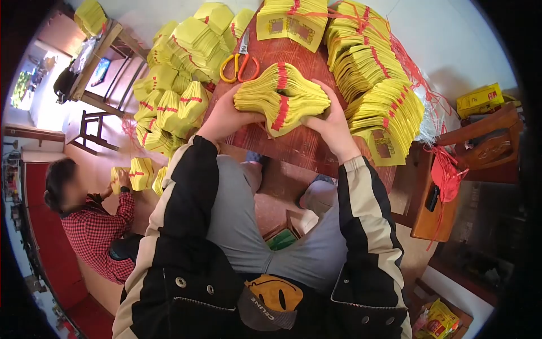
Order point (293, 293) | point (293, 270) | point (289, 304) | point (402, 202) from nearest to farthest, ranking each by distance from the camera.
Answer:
point (289, 304), point (293, 293), point (293, 270), point (402, 202)

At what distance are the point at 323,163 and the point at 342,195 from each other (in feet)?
0.472

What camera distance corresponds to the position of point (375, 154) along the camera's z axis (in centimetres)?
42.4

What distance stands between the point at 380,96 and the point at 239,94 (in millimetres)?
321

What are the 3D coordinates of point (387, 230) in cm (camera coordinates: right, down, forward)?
(24.0, 11.7, 26.4)

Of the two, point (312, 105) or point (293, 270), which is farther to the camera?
point (293, 270)

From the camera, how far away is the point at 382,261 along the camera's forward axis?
22.2cm

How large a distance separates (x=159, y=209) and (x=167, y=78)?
2.542 feet

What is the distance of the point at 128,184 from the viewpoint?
2.704ft

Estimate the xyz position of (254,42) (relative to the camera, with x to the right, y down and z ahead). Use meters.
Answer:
(-0.035, -0.408, 0.437)

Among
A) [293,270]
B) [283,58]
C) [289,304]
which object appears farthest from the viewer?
[283,58]

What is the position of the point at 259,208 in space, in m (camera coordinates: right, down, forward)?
(-0.036, 0.204, 0.922)

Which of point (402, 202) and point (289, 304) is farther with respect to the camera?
point (402, 202)

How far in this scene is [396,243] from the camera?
10.24 inches

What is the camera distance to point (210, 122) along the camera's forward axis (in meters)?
0.341

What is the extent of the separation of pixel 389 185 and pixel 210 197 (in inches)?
20.42

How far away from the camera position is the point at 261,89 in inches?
12.46

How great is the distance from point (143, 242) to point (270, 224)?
0.743 metres

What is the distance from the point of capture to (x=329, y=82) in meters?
0.441

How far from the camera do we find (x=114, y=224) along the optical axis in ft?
1.867

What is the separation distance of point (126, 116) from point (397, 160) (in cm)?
151.1

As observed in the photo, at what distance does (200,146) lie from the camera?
324mm

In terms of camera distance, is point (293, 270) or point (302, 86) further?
point (293, 270)
